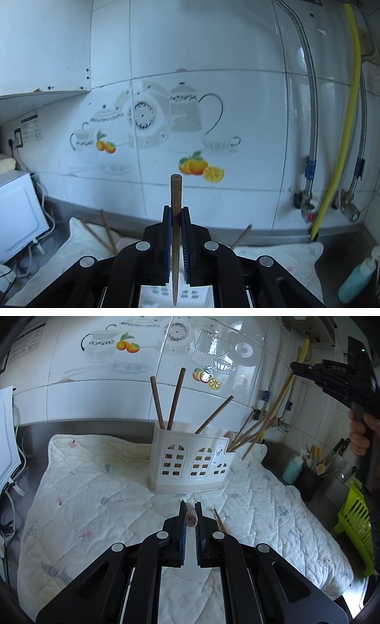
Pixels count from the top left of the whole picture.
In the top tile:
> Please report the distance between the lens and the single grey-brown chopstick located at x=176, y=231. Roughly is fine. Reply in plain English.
About 11 centimeters.
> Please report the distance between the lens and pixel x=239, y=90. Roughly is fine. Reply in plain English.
About 33 centimeters.
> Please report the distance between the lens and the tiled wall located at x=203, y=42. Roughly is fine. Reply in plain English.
About 32 centimeters.
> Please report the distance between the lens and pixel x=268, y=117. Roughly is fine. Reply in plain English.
About 33 centimeters.
